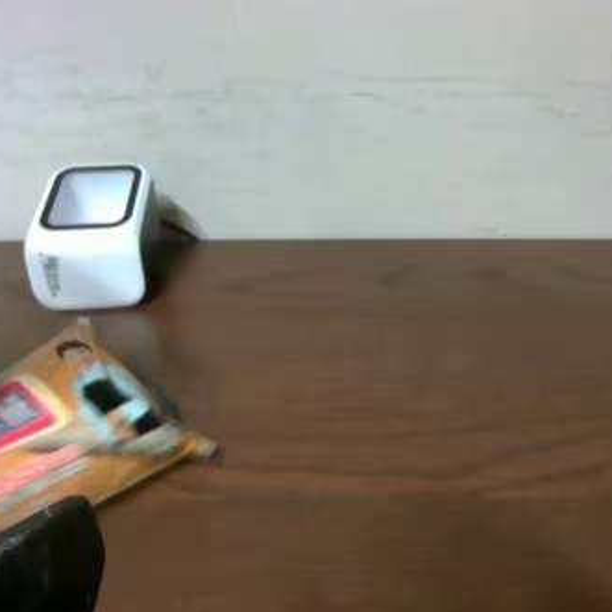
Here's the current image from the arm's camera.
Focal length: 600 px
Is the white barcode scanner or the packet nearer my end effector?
the packet
